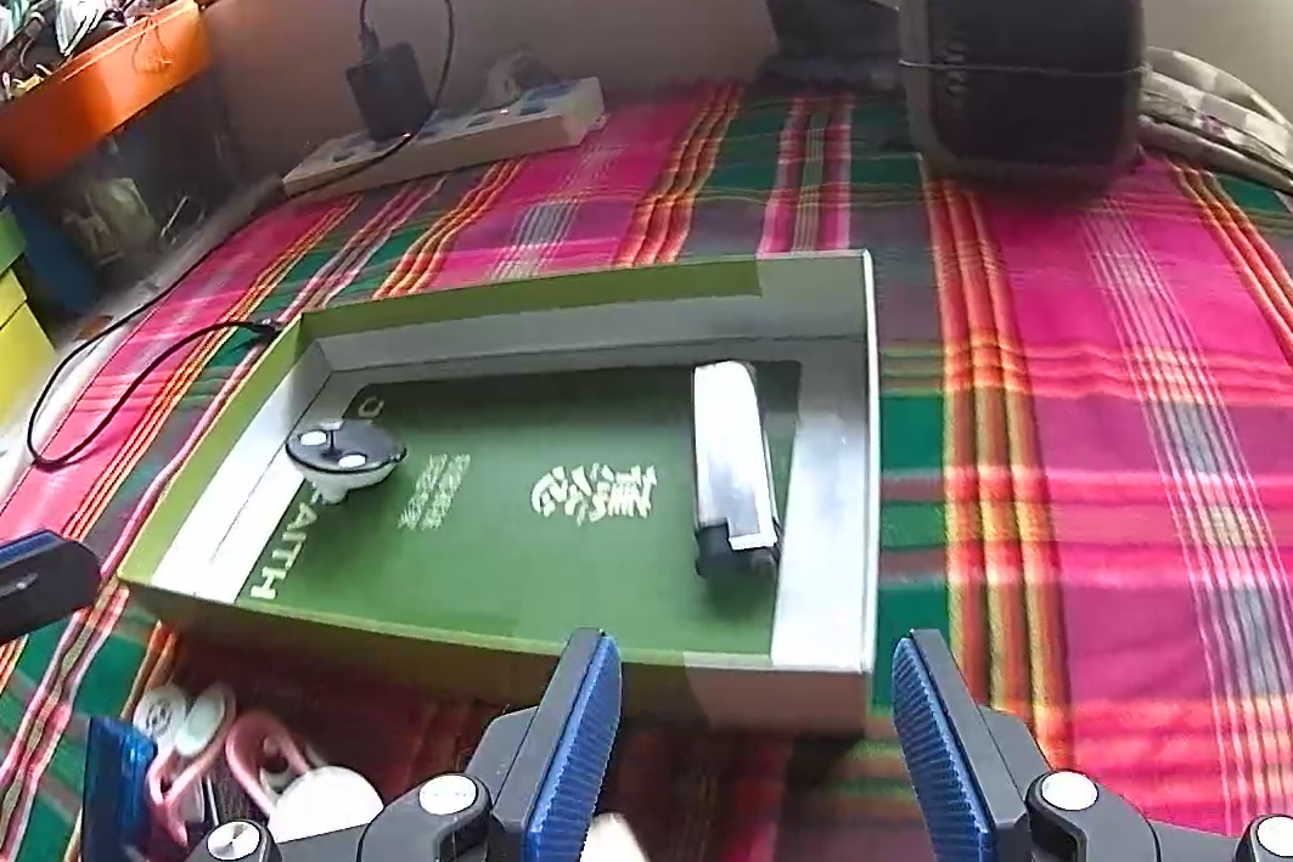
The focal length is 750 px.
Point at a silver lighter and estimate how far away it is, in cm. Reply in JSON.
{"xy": [732, 465], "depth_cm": 21.4}
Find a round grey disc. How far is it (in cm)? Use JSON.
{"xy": [347, 458], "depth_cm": 23.1}
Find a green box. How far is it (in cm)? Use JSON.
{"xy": [827, 499], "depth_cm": 21.5}
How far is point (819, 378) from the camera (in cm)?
24.8
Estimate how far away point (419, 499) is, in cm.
23.8
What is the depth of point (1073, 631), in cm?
17.5
